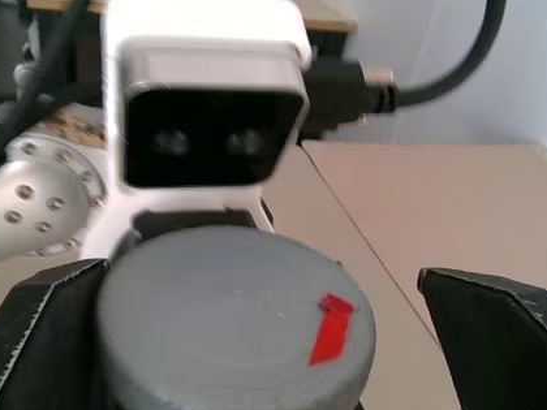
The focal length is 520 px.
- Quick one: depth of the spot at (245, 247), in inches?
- about 4.0 in
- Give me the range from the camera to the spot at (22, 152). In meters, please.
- about 0.187 m
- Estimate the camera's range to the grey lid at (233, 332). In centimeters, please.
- about 7.9 cm
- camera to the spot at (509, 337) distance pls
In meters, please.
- about 0.077 m
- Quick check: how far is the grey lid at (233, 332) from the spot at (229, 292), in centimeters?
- about 1.0 cm
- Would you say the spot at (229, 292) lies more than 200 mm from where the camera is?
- no
